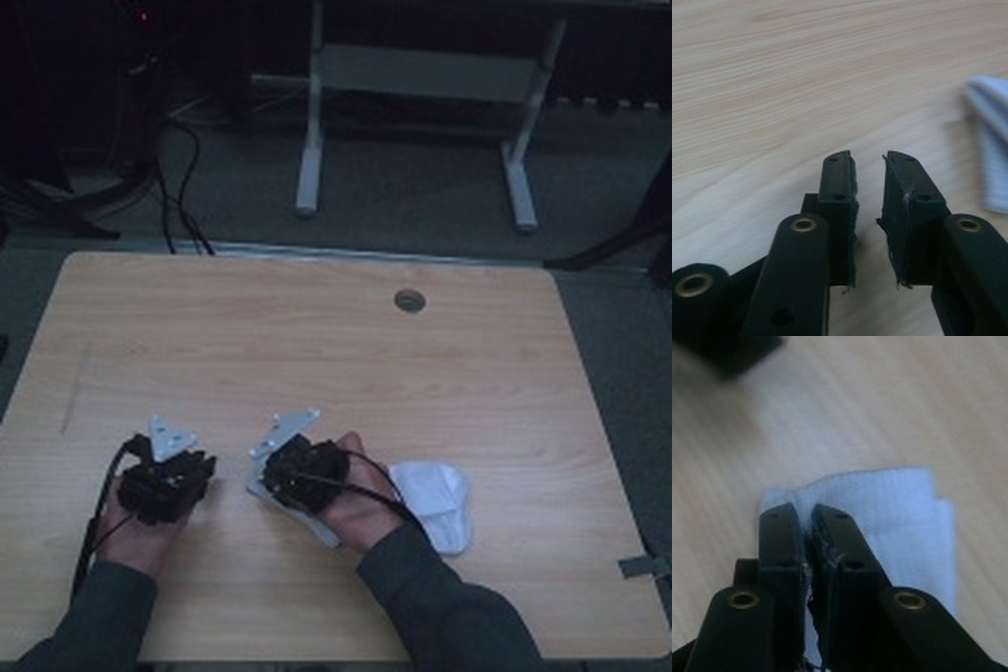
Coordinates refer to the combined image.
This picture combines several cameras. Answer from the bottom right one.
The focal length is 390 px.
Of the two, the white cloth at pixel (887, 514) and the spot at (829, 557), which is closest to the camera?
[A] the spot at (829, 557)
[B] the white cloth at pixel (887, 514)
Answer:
A
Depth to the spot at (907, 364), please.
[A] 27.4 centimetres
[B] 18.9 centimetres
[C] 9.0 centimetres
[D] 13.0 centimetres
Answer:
B
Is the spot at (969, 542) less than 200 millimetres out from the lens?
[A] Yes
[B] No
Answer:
A
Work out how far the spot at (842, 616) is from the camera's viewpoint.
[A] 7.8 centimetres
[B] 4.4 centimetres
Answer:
A
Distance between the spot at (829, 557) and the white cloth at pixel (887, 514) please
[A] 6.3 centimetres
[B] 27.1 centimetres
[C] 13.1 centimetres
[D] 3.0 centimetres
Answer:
A
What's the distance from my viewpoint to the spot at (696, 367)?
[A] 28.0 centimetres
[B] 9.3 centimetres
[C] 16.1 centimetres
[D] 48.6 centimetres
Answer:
C
